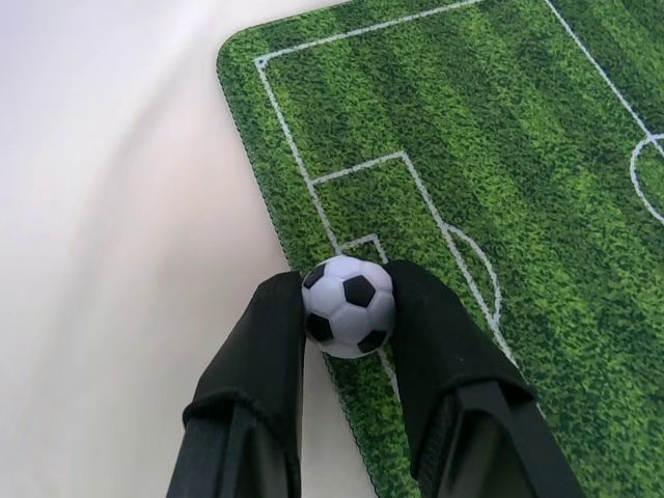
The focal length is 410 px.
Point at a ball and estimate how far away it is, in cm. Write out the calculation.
Location: (347, 291)
Edges: (343, 255), (354, 357)
Apparent size = sqrt((354 - 343)^2 + (357 - 255)^2) = 103 px
Real size ≈ 2.2 cm
Distance from the camera = focal length * real size / apparent size = 410 * 2.2 / 103 = 8.8 cm
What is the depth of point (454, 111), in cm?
12.9
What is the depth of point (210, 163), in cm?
12.6
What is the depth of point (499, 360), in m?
0.063
